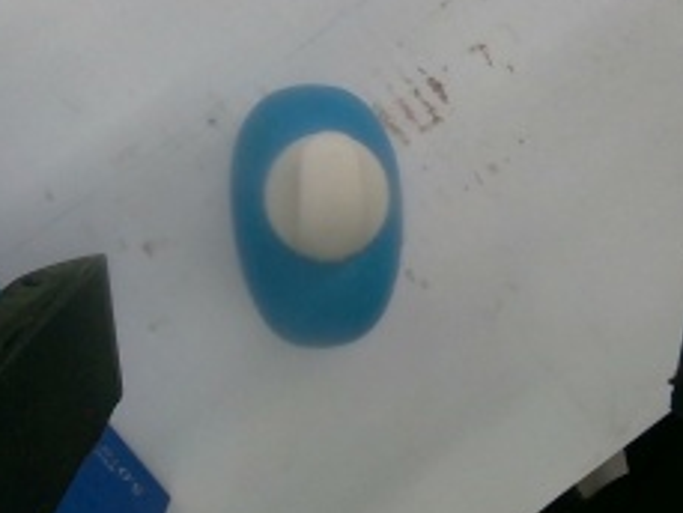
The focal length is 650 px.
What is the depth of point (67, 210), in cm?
34.3
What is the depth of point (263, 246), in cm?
18.0
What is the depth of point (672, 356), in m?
0.386
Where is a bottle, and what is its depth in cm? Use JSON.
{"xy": [317, 219], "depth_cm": 16.2}
